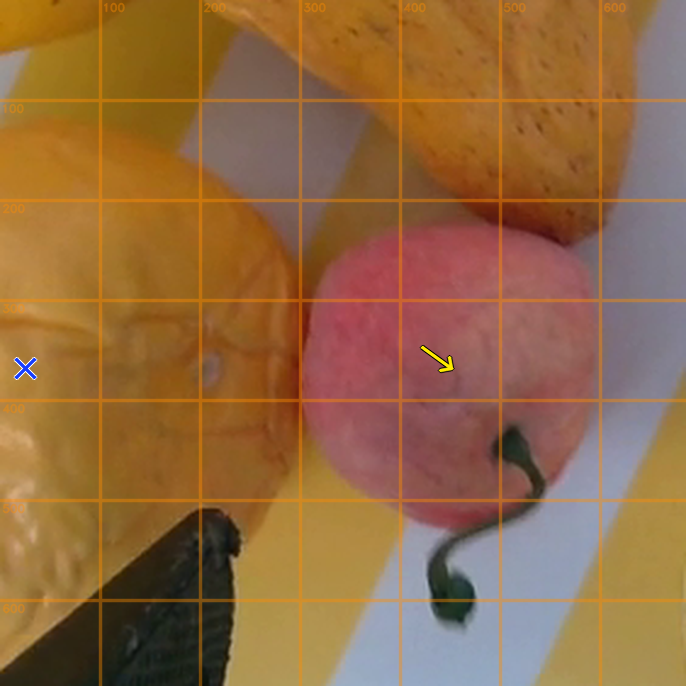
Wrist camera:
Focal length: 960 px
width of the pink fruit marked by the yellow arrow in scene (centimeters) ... 4.0
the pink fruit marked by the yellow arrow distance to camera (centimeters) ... 11.6
